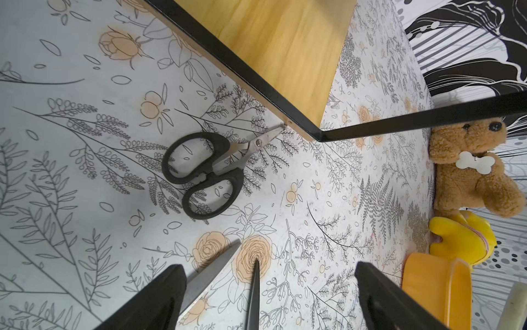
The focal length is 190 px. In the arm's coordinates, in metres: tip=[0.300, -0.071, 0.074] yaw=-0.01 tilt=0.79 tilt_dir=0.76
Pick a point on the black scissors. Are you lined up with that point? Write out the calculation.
Black scissors: at (231, 173)
Spot straight below the gripper: (219, 237)
Error right in the picture ≈ 0.007 m
Error up in the picture ≈ 0.047 m
Picture right, in the arm's axes = (cos(yaw), sin(yaw)) = (cos(-0.01), sin(-0.01)) = (1.000, -0.010)
Picture up, in the arm's axes = (-sin(yaw), cos(yaw)) = (0.010, 1.000)
Move = error right × picture right + error up × picture up = 0.007 × (1.000, -0.010) + 0.047 × (0.010, 1.000) = (0.007, 0.047) m
Goal = tip + move = (0.300, -0.071) + (0.007, 0.047) = (0.307, -0.024) m
Distance to move = √(0.007² + 0.047²) = 0.048 m
Lined up (within 0.02 m)? 0.048 ≥ 0.02, so no
